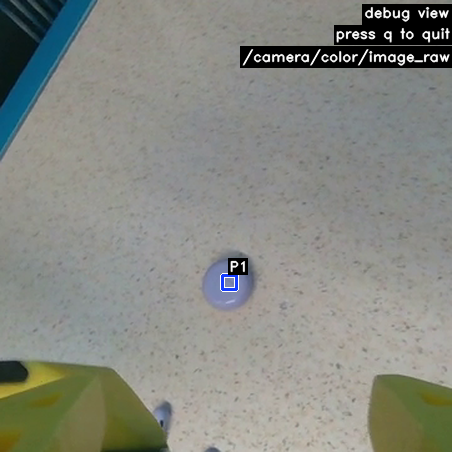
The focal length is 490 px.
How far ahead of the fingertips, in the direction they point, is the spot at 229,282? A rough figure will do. 320 mm
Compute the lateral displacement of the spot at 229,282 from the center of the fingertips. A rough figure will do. left 3 mm
